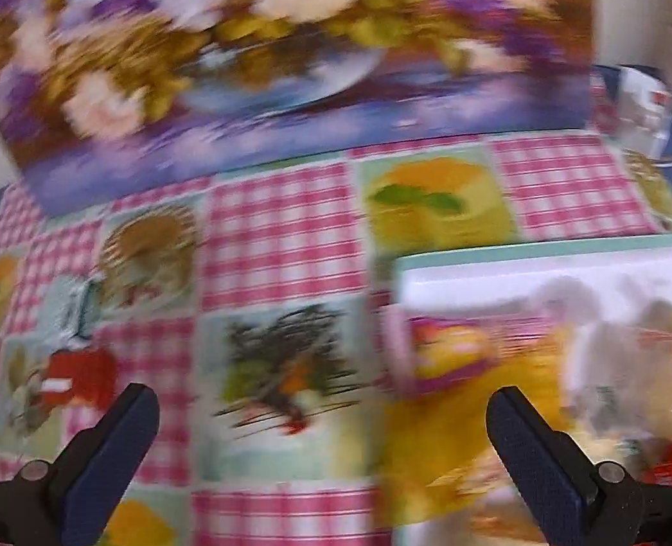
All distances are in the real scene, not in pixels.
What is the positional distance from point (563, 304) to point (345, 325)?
5.71 inches

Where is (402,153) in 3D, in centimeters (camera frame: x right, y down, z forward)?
(5.6, -9.9, 31.5)

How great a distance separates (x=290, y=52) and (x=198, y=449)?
0.288 m

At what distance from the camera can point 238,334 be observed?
0.851 ft

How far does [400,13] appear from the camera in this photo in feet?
0.796

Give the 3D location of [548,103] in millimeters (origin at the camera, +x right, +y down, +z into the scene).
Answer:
(188, -147, 286)

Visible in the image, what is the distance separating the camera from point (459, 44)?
258mm

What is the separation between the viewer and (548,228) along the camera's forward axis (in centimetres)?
25.9

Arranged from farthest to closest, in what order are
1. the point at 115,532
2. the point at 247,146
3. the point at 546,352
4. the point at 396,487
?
1. the point at 247,146
2. the point at 115,532
3. the point at 546,352
4. the point at 396,487

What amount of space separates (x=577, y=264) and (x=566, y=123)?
153 mm

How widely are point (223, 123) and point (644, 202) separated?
0.364 metres

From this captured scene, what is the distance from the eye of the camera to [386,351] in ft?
0.780

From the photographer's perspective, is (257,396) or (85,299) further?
(85,299)

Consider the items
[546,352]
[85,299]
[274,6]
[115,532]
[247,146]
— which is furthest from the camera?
[247,146]

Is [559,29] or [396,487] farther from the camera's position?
[559,29]

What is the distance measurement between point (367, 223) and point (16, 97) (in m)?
0.356

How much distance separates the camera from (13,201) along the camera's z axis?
1.339ft

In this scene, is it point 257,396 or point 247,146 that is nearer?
point 257,396

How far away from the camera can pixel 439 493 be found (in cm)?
13.9

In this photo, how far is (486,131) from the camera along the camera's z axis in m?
0.310

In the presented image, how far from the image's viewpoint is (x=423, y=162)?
30.7 centimetres

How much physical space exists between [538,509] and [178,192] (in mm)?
354

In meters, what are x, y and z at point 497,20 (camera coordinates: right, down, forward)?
(0.127, -0.193, 0.240)
